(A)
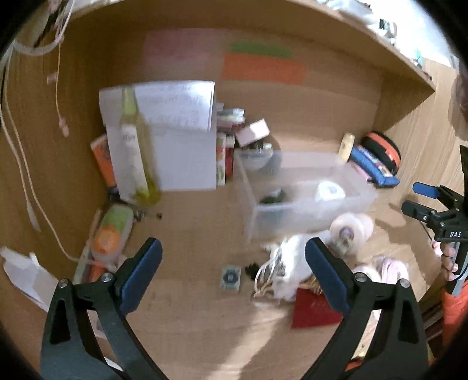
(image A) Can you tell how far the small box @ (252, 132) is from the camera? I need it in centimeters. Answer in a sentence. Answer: Along the camera's viewing axis, the small box @ (252, 132) is 37.3cm out.
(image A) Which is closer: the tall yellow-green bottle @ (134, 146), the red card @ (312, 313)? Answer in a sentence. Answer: Comparing how far the tall yellow-green bottle @ (134, 146) and the red card @ (312, 313) are from the camera, the nearer is the red card.
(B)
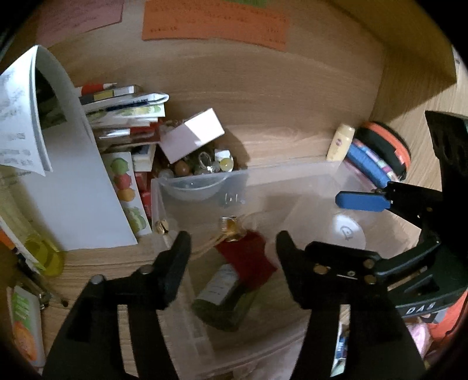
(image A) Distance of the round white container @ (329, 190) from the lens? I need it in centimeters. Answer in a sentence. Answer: The camera is separated from the round white container @ (329, 190) by 33.3cm.
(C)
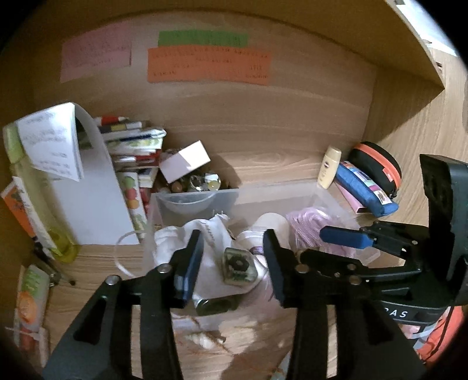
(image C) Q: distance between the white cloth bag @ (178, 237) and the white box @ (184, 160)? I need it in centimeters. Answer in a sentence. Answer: The 3D distance between the white cloth bag @ (178, 237) and the white box @ (184, 160) comes to 12.7cm.
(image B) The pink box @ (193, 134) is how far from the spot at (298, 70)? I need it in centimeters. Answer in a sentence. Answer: A string stretched from the spot at (298, 70) to the pink box @ (193, 134) would measure 21.2cm.
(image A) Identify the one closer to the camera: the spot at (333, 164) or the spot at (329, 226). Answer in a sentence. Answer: Looking at the spot at (333, 164) and the spot at (329, 226), what sits nearer the lens is the spot at (329, 226).
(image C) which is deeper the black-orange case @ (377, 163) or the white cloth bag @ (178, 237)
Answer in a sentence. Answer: Depth comparison of the black-orange case @ (377, 163) and the white cloth bag @ (178, 237): the farther is the black-orange case.
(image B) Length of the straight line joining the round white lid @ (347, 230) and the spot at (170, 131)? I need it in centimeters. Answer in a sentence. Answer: As the crow flies, the round white lid @ (347, 230) to the spot at (170, 131) is 24.6cm.
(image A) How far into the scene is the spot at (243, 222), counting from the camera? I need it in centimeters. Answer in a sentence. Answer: Looking through the camera, the spot at (243, 222) is about 30.5cm away.
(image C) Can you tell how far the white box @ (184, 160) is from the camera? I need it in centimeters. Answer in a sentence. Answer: The white box @ (184, 160) has a depth from the camera of 24.9cm.
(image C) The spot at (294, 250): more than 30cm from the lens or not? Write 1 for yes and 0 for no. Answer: 0
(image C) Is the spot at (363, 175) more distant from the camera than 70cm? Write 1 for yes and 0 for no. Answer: 0
